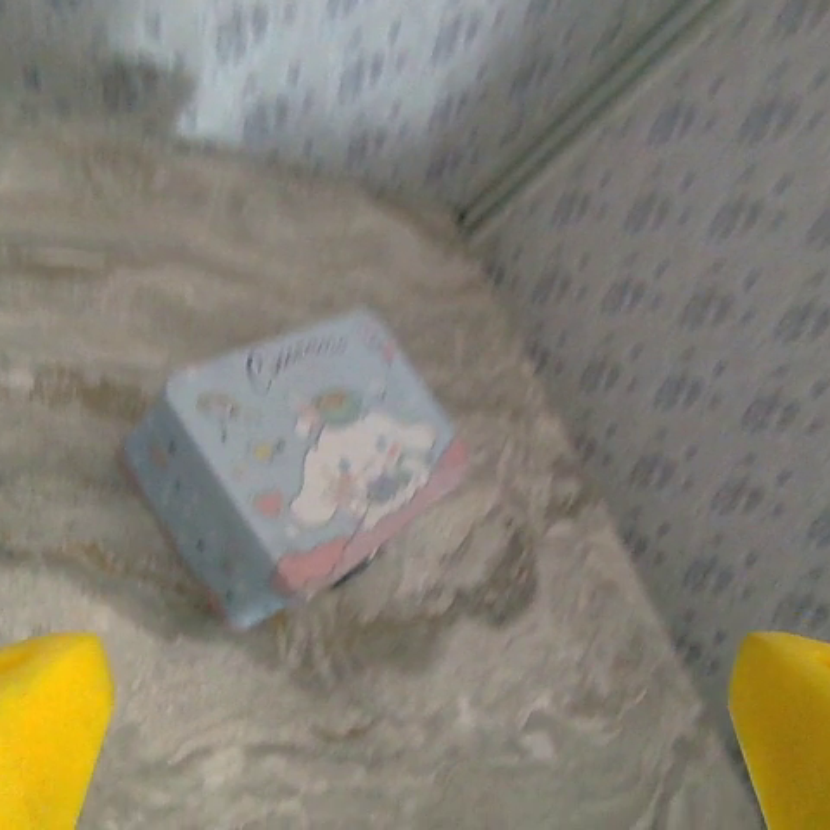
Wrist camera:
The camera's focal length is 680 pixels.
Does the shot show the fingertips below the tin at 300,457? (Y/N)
Y
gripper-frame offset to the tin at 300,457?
left by 6.2 centimeters; down by 10.2 centimeters; forward by 24.4 centimeters
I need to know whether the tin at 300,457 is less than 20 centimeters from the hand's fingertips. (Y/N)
N
